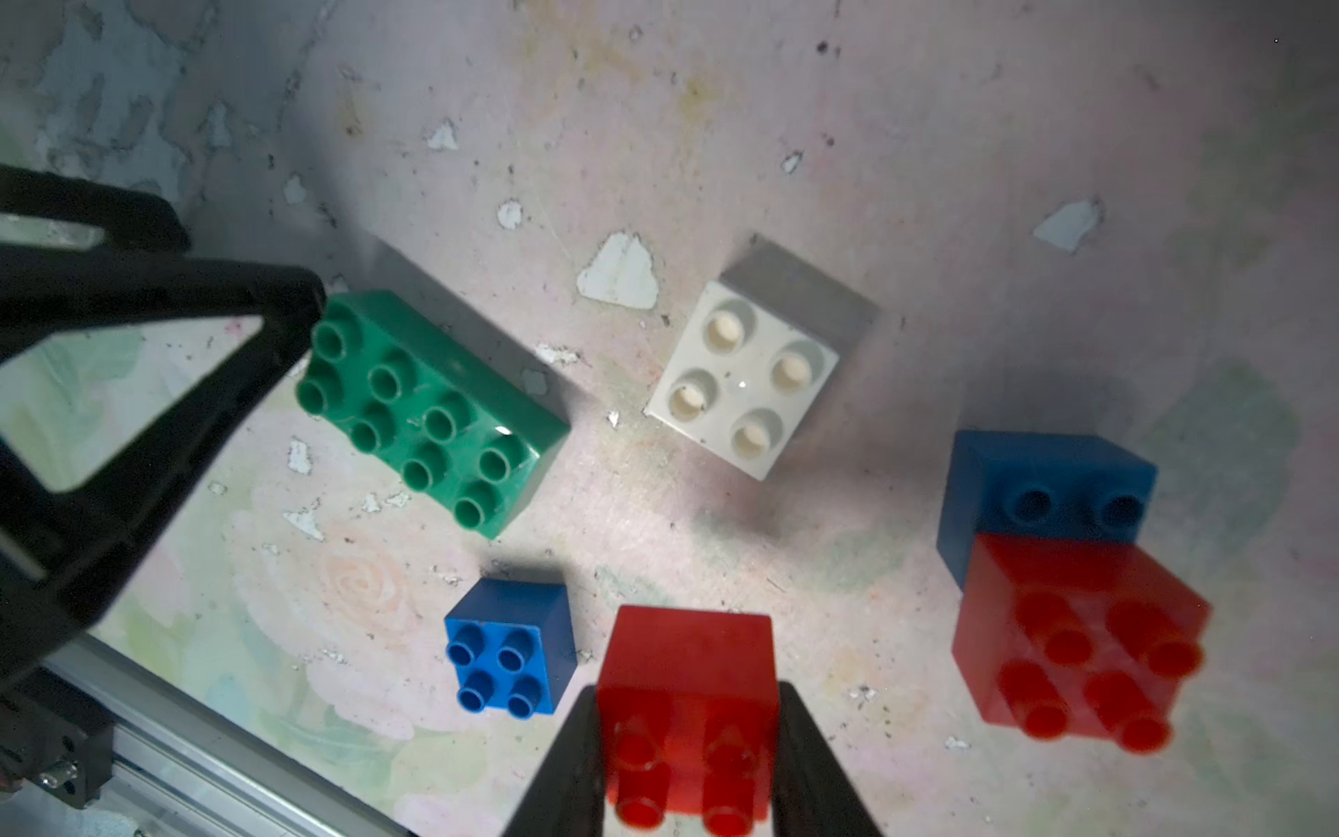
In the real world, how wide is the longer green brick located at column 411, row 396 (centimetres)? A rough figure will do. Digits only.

4

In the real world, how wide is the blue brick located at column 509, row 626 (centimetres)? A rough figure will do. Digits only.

4

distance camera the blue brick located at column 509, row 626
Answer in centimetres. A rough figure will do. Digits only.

14

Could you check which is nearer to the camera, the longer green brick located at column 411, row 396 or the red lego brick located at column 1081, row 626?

red lego brick

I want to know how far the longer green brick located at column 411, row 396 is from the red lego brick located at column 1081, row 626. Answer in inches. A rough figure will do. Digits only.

6

